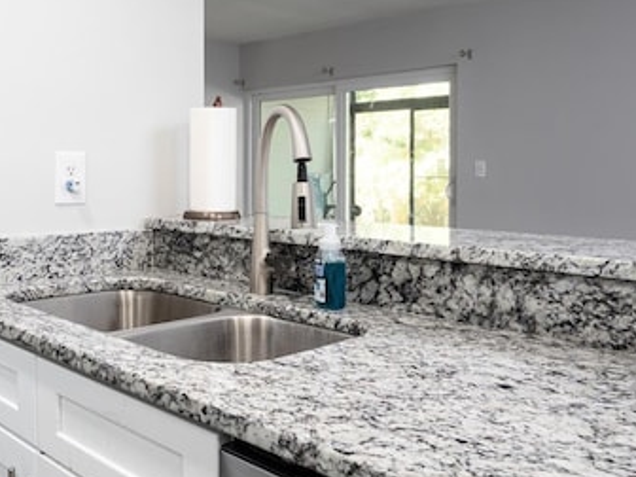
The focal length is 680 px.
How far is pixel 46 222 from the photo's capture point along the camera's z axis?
5.30 ft

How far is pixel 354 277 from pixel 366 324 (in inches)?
8.1

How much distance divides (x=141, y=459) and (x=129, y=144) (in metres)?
1.04

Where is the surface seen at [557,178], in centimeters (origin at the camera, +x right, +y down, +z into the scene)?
(166, -44, 512)

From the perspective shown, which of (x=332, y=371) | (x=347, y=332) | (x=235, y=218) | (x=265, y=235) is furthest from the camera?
(x=235, y=218)

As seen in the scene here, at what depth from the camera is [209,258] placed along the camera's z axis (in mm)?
1741

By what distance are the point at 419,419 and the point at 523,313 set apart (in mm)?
497

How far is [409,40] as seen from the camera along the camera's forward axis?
5725mm

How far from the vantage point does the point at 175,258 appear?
181 cm

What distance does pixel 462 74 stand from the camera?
5505 millimetres

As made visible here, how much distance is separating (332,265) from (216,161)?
0.58m

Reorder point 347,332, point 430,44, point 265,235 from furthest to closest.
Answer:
point 430,44 → point 265,235 → point 347,332

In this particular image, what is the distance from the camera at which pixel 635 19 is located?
15.5 ft

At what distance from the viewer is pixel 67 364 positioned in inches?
41.3

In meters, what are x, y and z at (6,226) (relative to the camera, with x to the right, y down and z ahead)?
(-0.74, -0.03, 1.54)

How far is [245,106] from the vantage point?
698cm

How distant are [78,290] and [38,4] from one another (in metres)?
0.71

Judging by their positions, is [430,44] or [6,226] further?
[430,44]

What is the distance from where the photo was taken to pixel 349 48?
239 inches

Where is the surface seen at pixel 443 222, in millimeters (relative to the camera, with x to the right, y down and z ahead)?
(1001, -145, 5808)

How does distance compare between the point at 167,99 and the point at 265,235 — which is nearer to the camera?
the point at 265,235

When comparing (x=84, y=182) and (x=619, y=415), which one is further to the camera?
(x=84, y=182)

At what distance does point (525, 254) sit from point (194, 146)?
0.90m
